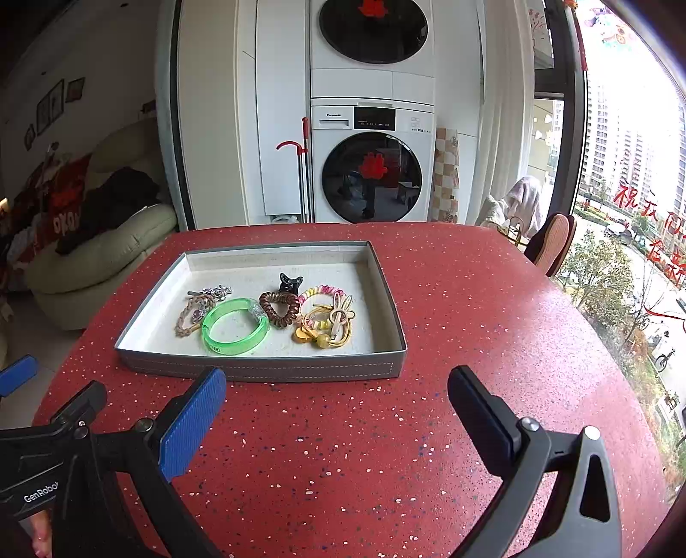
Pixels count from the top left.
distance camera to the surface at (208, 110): 75 cm.
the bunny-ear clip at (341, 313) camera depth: 28 cm.
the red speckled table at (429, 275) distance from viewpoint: 37 cm.
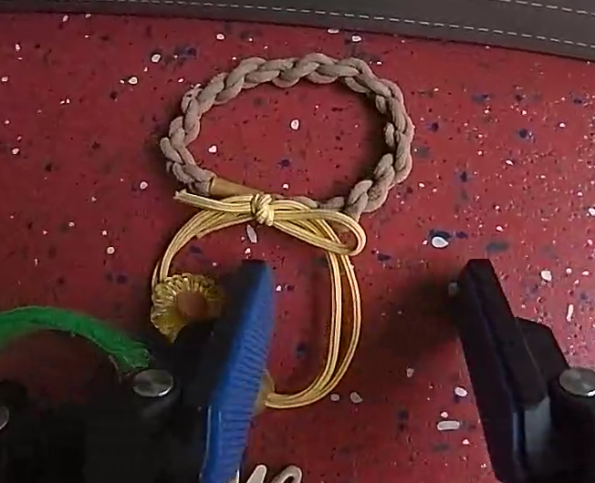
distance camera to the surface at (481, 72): 14 cm.
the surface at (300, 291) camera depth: 13 cm.
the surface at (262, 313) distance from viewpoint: 11 cm.
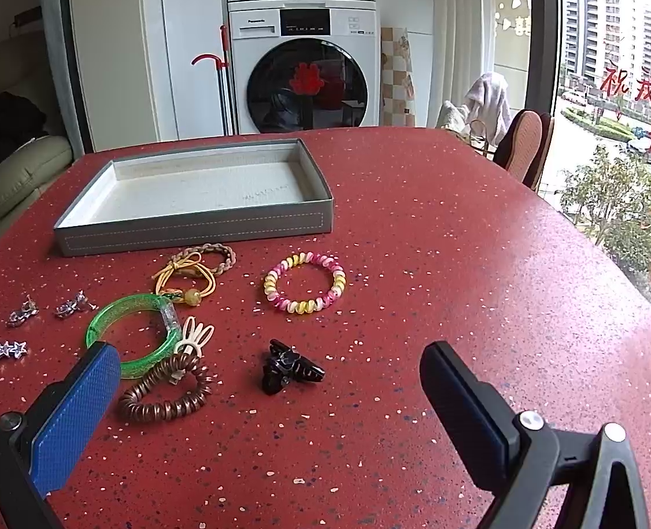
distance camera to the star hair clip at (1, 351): 19 cm.
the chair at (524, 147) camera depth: 83 cm.
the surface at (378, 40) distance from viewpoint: 123 cm.
